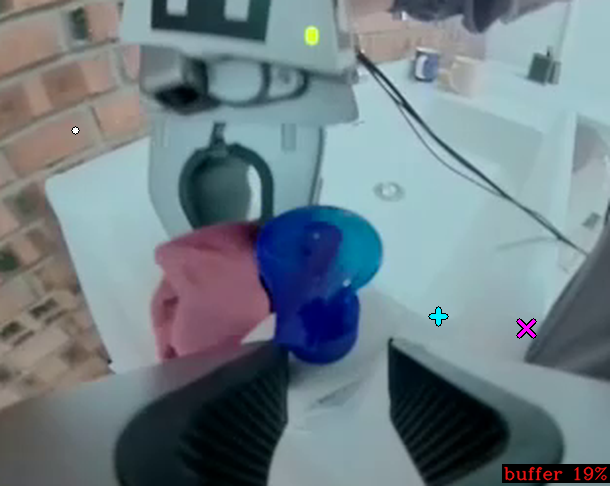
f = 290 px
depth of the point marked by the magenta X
Around 21cm.

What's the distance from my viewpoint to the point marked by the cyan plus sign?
Around 24cm.

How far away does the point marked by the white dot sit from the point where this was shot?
Around 32cm.

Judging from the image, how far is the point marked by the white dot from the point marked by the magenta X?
Around 54cm.

